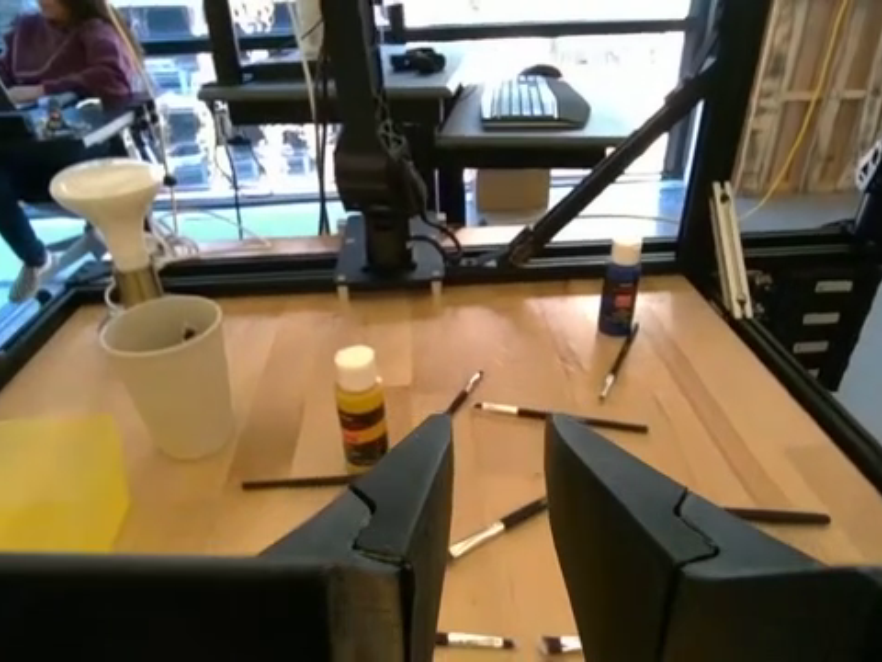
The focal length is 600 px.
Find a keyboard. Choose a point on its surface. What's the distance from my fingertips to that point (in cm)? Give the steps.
Where the fingertips would meet: at (496, 440), depth ≈ 11.0 cm
Keyboard: at (528, 102), depth ≈ 116.7 cm
Forward = object depth - fingertip depth = 116.7 - 11.0 = 105.7 cm
Right of the fingertips ≈ 16.1 cm
Down from the fingertips ≈ -48.1 cm
Total distance = √(forward² + right² + down²) = √(105.7² + 16.1² + (-48.1)²) = 117.2 cm
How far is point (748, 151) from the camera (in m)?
3.21
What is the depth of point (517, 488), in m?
0.43
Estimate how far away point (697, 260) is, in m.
0.69
